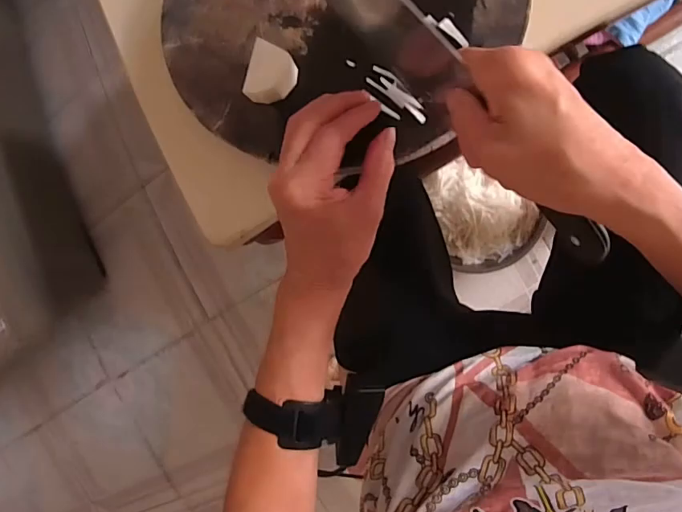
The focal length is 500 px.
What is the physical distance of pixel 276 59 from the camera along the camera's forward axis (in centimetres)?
33.0

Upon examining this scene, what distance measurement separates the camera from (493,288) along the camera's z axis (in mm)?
808

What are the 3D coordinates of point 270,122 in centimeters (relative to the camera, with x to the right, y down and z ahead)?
(-5.4, -10.0, 36.3)

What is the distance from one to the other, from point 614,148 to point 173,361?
0.950 metres

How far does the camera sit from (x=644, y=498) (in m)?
0.219

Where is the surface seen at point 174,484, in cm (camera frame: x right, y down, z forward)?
(-38.5, 51.9, 99.8)

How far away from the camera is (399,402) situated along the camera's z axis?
17.19 inches

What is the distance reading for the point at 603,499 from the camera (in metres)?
0.240

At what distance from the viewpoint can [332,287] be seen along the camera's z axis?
33.5cm

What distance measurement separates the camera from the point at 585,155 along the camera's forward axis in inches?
7.98

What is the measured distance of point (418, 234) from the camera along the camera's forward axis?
1.913 feet

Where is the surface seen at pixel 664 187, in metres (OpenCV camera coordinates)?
(0.153, -0.031, 0.197)

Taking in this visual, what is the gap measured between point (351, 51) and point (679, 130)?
0.272 meters

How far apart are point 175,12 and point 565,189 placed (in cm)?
35.4

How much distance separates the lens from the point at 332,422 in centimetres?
35.1

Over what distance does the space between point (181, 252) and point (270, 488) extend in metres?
0.720

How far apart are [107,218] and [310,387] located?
0.843 metres
